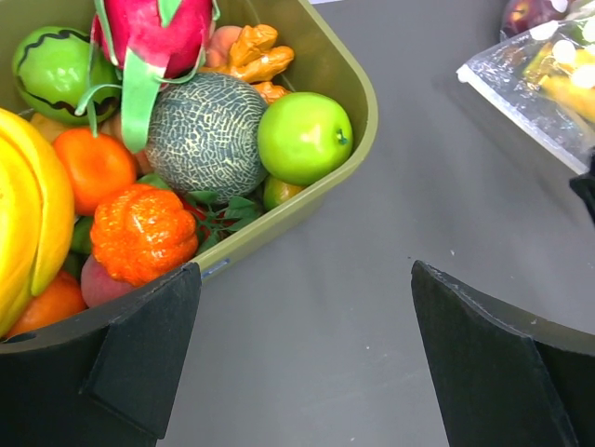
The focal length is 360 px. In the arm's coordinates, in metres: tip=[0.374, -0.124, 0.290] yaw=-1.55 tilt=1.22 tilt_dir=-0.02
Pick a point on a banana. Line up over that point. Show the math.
Banana: pixel (17, 130)
Going straight down, the gripper lands at: (282, 323)
Offset right in the picture ≈ -0.191 m
Offset up in the picture ≈ 0.112 m
Picture right, in the arm's axes = (cos(yaw), sin(yaw)) = (cos(-1.55), sin(-1.55)) = (0.021, -1.000)
Picture up, in the arm's axes = (-sin(yaw), cos(yaw)) = (1.000, 0.021)
Move = offset right × picture right + offset up × picture up = -0.191 × (0.021, -1.000) + 0.112 × (1.000, 0.021) = (0.108, 0.193) m
Target = tip + move = (0.374, -0.124) + (0.108, 0.193) = (0.482, 0.069) m
Length of the move = √(0.108² + 0.193²) = 0.221 m
Lined up before the move (within 0.02 m)? 0.221 ≥ 0.02, so no
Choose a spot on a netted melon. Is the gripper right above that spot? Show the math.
Netted melon: pixel (203, 129)
Going straight down, the gripper lands at: (282, 323)
Offset right in the picture ≈ -0.071 m
Offset up in the picture ≈ 0.136 m
Picture right, in the arm's axes = (cos(yaw), sin(yaw)) = (cos(-1.55), sin(-1.55)) = (0.021, -1.000)
Picture up, in the arm's axes = (-sin(yaw), cos(yaw)) = (1.000, 0.021)
Move = offset right × picture right + offset up × picture up = -0.071 × (0.021, -1.000) + 0.136 × (1.000, 0.021) = (0.135, 0.074) m
Target = tip + move = (0.374, -0.124) + (0.135, 0.074) = (0.509, -0.050) m
Length of the move = √(0.135² + 0.074²) = 0.154 m
Lined up (within 0.02 m)? 0.154 ≥ 0.02, so no
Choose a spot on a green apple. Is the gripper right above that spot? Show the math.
Green apple: pixel (304, 129)
Going straight down, the gripper lands at: (282, 323)
Offset right in the picture ≈ 0.009 m
Offset up in the picture ≈ 0.131 m
Picture right, in the arm's axes = (cos(yaw), sin(yaw)) = (cos(-1.55), sin(-1.55)) = (0.021, -1.000)
Picture up, in the arm's axes = (-sin(yaw), cos(yaw)) = (1.000, 0.021)
Move = offset right × picture right + offset up × picture up = 0.009 × (0.021, -1.000) + 0.131 × (1.000, 0.021) = (0.131, -0.006) m
Target = tip + move = (0.374, -0.124) + (0.131, -0.006) = (0.505, -0.130) m
Length of the move = √(0.131² + (-0.006)²) = 0.131 m
Lined up (within 0.02 m)? 0.131 ≥ 0.02, so no
